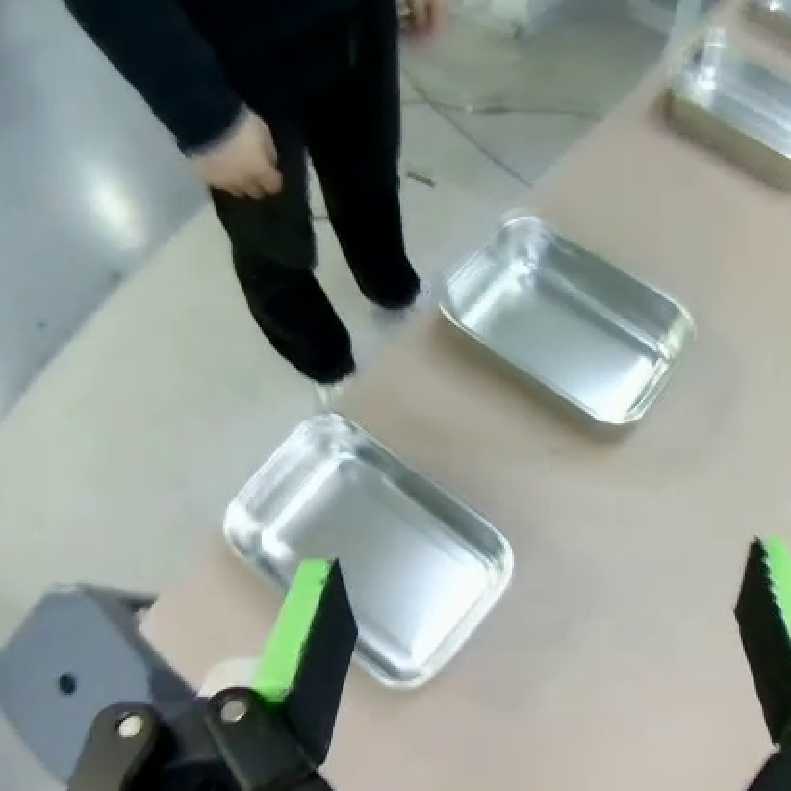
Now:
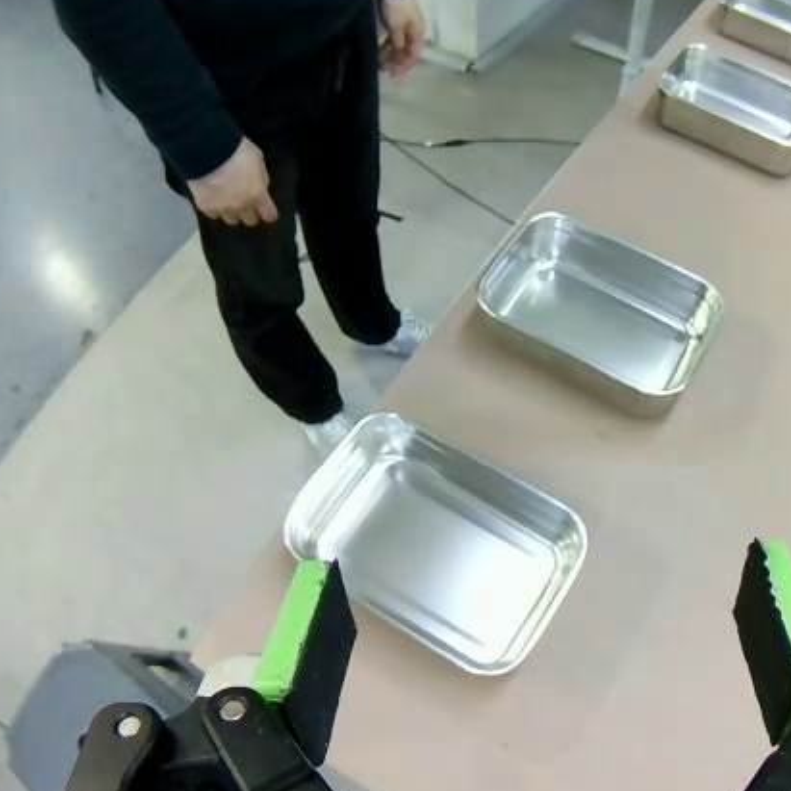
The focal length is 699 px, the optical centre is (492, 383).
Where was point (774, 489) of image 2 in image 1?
[725, 526]
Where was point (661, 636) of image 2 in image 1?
[583, 661]
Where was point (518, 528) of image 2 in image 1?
[456, 540]
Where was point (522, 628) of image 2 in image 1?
[445, 638]
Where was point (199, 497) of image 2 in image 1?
[208, 444]
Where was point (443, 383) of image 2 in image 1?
[404, 385]
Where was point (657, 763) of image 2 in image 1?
[560, 784]
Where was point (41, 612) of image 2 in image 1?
[47, 545]
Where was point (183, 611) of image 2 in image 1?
[183, 554]
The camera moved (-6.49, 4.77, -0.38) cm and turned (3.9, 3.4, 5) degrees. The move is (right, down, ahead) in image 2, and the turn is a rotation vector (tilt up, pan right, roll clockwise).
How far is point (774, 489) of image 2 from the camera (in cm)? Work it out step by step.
Same point in image 1: (725, 526)
Lens distortion: too large to triangulate
Estimated depth ≈ 53.1 cm
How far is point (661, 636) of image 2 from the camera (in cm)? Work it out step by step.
Same point in image 1: (583, 661)
Lens distortion: too large to triangulate
Estimated depth ≈ 47.2 cm
